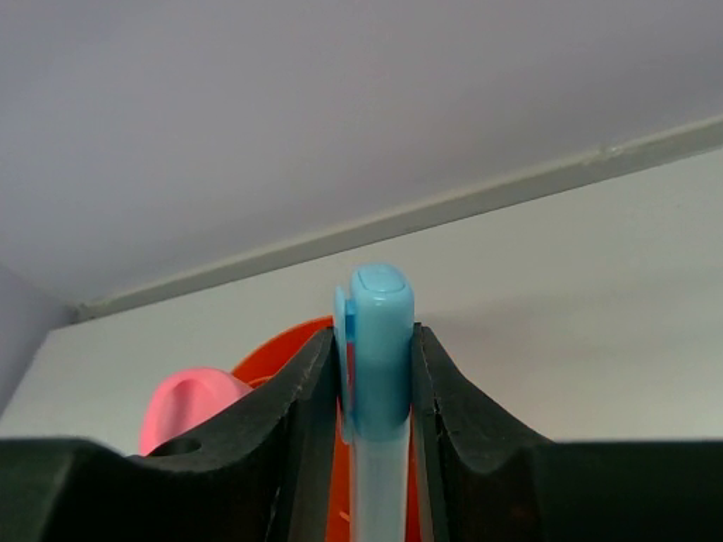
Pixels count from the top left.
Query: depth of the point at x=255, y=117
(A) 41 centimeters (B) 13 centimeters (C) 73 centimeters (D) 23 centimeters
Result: (A) 41 centimeters
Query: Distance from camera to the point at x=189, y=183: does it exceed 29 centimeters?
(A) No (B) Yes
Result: (B) Yes
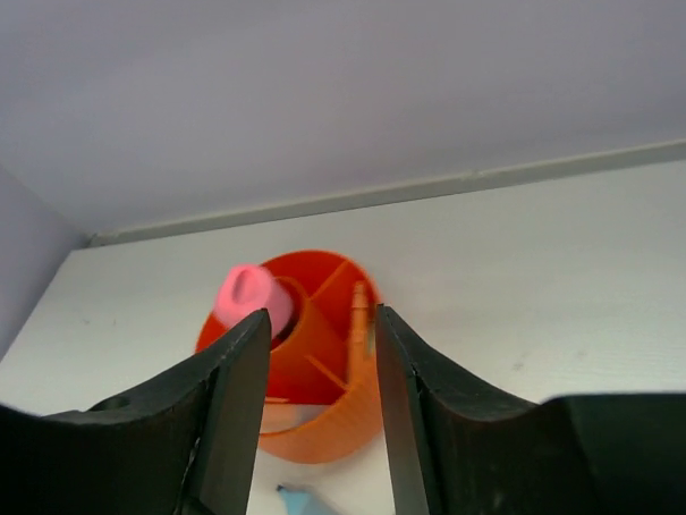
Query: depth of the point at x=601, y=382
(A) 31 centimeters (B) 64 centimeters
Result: (A) 31 centimeters
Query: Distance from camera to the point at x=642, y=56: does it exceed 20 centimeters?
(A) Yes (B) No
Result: (A) Yes
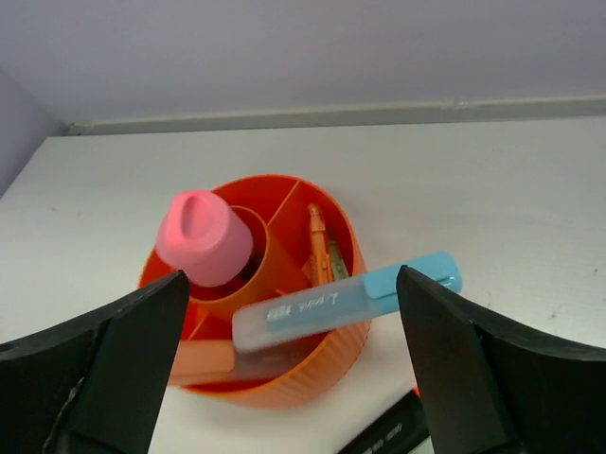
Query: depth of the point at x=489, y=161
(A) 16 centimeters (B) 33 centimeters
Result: (B) 33 centimeters
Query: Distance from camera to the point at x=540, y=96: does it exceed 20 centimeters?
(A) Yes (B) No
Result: (A) Yes
